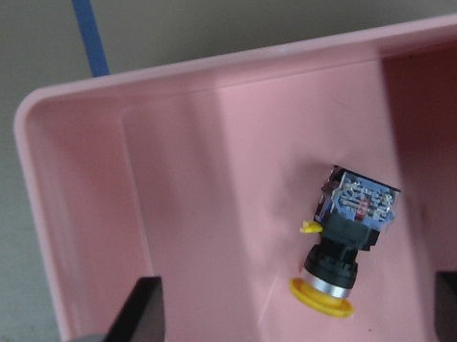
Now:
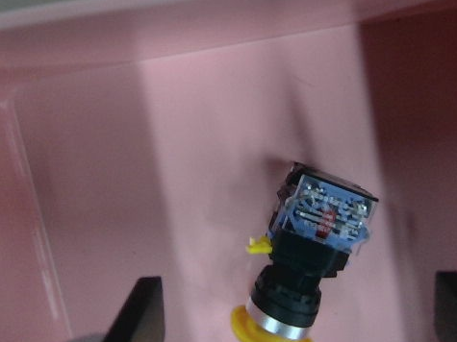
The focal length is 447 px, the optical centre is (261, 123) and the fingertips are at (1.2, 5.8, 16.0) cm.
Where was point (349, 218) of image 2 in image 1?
[379, 205]
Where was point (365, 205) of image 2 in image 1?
[390, 195]
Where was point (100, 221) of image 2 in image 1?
[185, 213]
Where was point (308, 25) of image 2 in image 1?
[345, 62]
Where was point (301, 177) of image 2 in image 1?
[343, 174]
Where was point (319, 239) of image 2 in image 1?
[358, 221]
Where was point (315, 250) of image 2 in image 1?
[354, 229]
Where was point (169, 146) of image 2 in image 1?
[238, 153]
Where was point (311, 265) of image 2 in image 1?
[351, 240]
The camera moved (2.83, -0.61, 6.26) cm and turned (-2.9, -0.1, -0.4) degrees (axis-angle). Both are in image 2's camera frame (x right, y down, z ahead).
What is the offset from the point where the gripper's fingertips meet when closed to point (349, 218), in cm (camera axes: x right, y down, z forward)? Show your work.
Same point in image 1: (379, 205)
Lens distortion: small
With the camera's turn undone = (379, 205) rotated by (2.9, 0.1, 0.4) degrees = (378, 183)
Shift in y = 183 - 218 = -35 px
Pixels from centre = 183 - 123 = 60 px
Depth = (focal length × move down - pixels from centre × move ahead) / shift = (447 × (-0.61) - 60 × 6.26) / (-35) = (-272.67 - 375.6) / (-35) = -648.27 / (-35) = 18.5 cm
Right of the camera = (x - centre x) × depth / focal length = (349 - 261) × 18.5 / 447 = 3.6 cm
Down from the camera = (y - centre y) × depth / focal length = (218 - 123) × 18.5 / 447 = 3.9 cm
Offset = (right, down, depth) - fingertips = (3.6, 3.9, 18.5) - (1.2, 5.8, 16.0) = (2.4, -1.9, 2.5) cm
If I closed now, would that point be between the fingertips? no
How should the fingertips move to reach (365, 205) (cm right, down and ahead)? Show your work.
Same point in image 1: (390, 195)
Lens distortion: small
With the camera's turn undone = (390, 195) rotated by (2.9, 0.1, 0.4) degrees = (390, 173)
Shift in y = 173 - 205 = -32 px
Pixels from centre = 173 - 123 = 50 px
Depth = (focal length × move down - pixels from centre × move ahead) / shift = (447 × (-0.61) - 50 × 6.26) / (-32) = (-272.67 - 313) / (-32) = -585.67 / (-32) = 18.3 cm
Right of the camera = (x - centre x) × depth / focal length = (365 - 261) × 18.3 / 447 = 4.3 cm
Down from the camera = (y - centre y) × depth / focal length = (205 - 123) × 18.3 / 447 = 3.4 cm
Offset = (right, down, depth) - fingertips = (4.3, 3.4, 18.3) - (1.2, 5.8, 16.0) = (3.1, -2.4, 2.3) cm
If I closed now, would that point be between the fingertips? no
